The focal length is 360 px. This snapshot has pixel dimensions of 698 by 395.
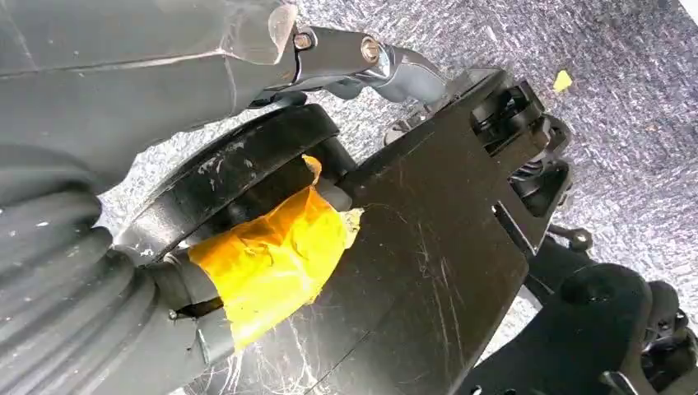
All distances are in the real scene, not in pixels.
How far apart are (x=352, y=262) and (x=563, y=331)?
0.188 metres

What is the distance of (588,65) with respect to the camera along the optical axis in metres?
0.507

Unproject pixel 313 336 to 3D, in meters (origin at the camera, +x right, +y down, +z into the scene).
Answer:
(-0.016, 0.047, 0.125)

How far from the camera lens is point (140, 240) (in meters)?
0.124

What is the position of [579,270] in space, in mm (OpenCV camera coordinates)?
(179, 54, 285)

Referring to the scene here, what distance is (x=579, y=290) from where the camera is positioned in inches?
10.47

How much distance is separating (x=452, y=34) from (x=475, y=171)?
1.444 feet

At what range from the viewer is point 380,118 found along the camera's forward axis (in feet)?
1.964

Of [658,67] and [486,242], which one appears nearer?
[486,242]

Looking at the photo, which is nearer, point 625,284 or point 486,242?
point 486,242

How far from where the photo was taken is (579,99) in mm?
519

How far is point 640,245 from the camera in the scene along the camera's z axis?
21.92 inches

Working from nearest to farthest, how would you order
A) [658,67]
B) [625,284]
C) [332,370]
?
[332,370], [625,284], [658,67]

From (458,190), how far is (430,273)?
43mm

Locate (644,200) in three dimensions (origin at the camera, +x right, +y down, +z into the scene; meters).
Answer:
(0.441, -0.006, 0.540)

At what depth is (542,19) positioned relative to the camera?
19.96 inches

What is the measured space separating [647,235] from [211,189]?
0.666m

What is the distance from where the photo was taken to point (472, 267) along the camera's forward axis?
0.161 meters

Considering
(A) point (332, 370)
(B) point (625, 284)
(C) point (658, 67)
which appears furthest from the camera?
(C) point (658, 67)

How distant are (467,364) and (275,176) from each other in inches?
4.35

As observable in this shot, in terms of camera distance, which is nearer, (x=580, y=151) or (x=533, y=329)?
(x=533, y=329)

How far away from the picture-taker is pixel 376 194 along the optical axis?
0.477ft

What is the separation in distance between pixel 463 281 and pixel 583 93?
49.8 centimetres
